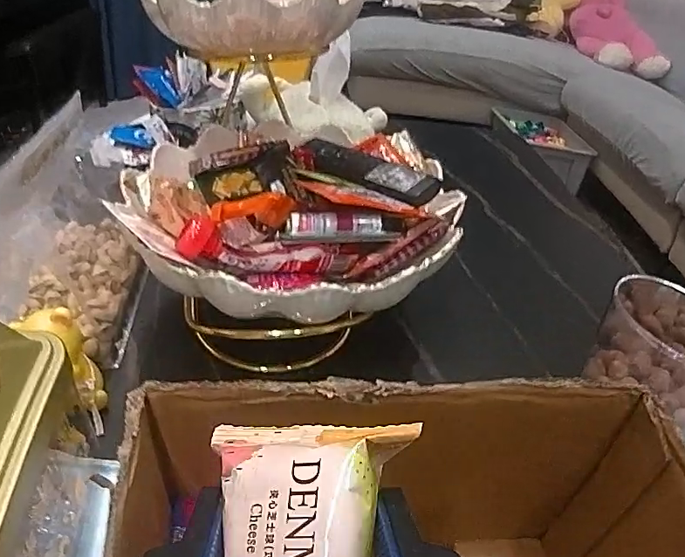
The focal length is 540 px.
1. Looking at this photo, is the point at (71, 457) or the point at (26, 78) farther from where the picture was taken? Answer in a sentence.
Of the point at (71, 457) and the point at (26, 78), the one sitting further away is the point at (26, 78).
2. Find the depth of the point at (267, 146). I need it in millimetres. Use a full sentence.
The distance between the camera and the point at (267, 146) comes out to 489 millimeters.
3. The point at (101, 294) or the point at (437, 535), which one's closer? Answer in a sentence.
In this photo, of the point at (437, 535) and the point at (101, 294), the one closer to the camera is the point at (437, 535).
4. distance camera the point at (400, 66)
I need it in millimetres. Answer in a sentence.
Judging by eye, the point at (400, 66) is 1651 millimeters from the camera.
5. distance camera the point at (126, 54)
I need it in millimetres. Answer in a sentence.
Judging by eye, the point at (126, 54) is 2172 millimeters from the camera.
